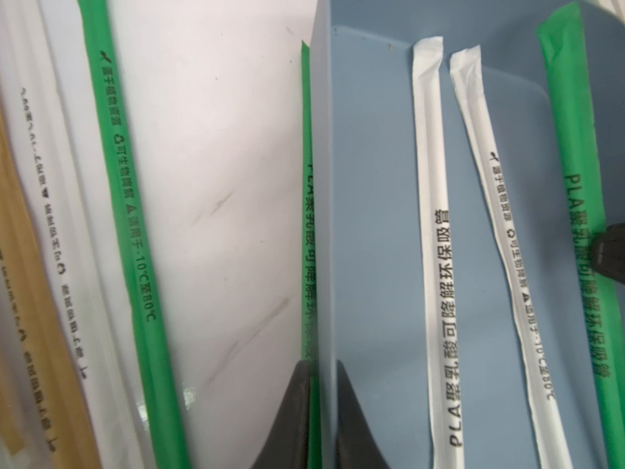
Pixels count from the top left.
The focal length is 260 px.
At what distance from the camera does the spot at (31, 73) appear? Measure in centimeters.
Approximately 11.5 cm.
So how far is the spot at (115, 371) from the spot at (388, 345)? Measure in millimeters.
Estimated: 108 mm.
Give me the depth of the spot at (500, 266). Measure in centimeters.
Its depth is about 12.9 cm.
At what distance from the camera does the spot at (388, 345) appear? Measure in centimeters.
Its depth is about 11.2 cm.
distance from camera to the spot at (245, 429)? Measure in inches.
It's roughly 4.3 in from the lens.
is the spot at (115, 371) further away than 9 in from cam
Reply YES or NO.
NO.
